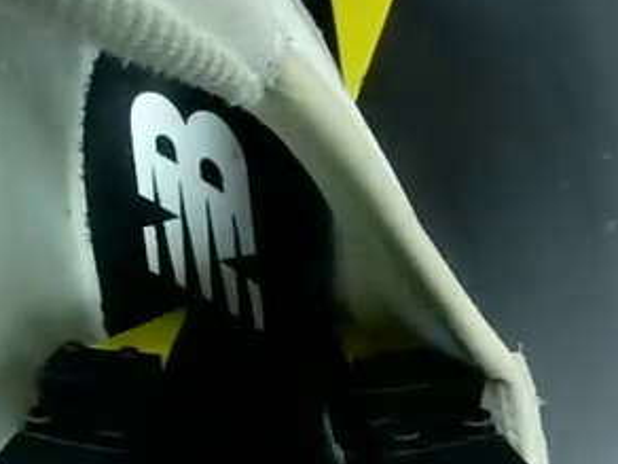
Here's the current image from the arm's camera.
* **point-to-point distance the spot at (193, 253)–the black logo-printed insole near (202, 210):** 0.011 m
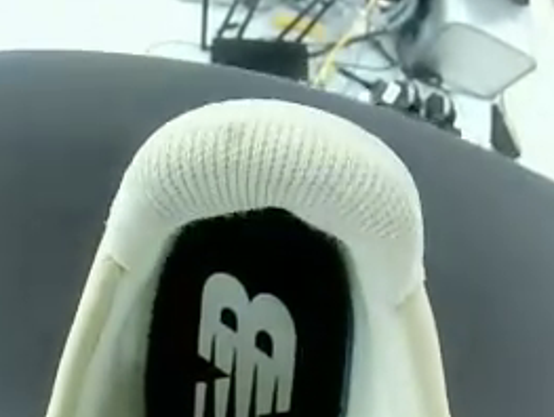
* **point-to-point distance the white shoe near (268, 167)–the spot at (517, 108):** 1.293 m
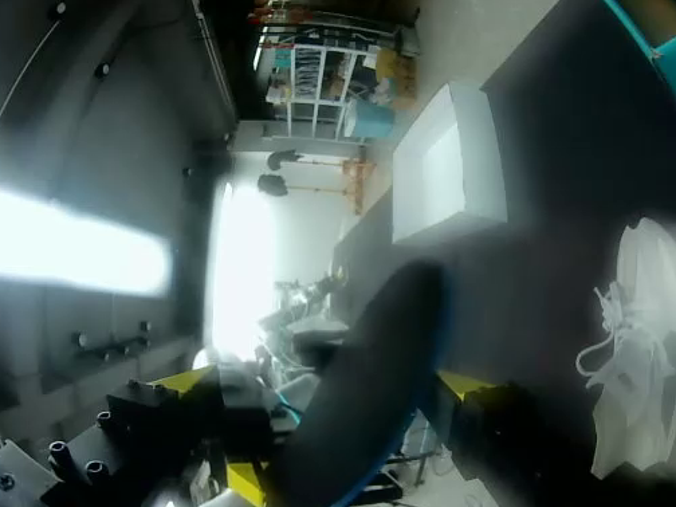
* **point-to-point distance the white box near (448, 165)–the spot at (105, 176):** 2.940 m
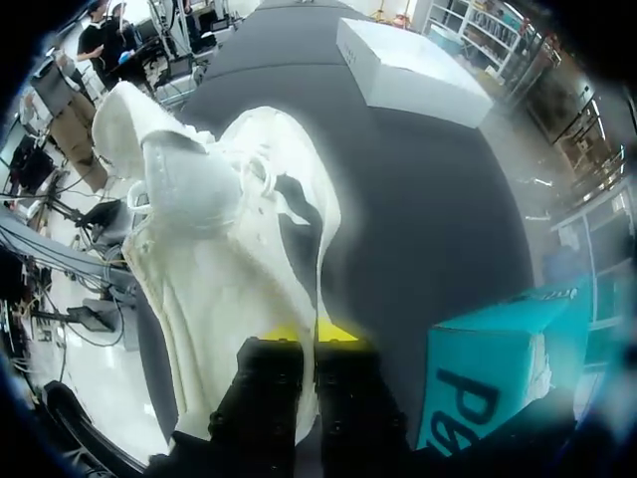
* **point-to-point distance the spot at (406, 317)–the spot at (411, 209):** 0.143 m
